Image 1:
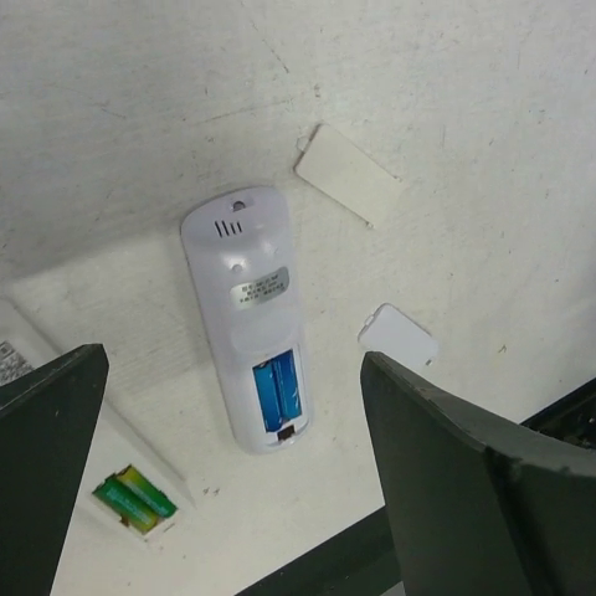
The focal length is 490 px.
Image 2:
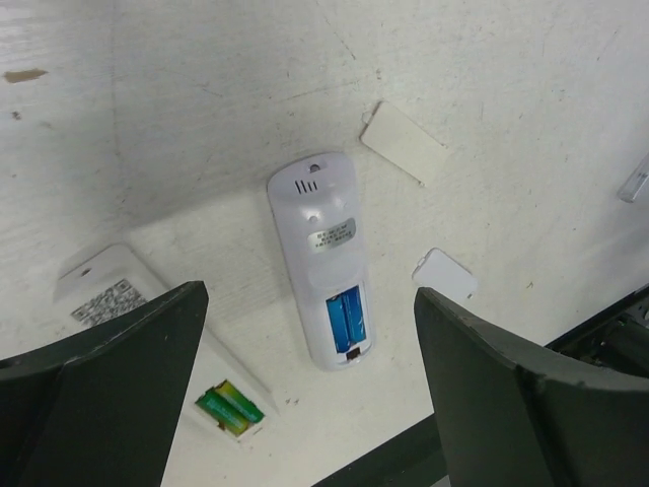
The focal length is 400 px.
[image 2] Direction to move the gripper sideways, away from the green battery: right.
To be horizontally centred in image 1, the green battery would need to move right.
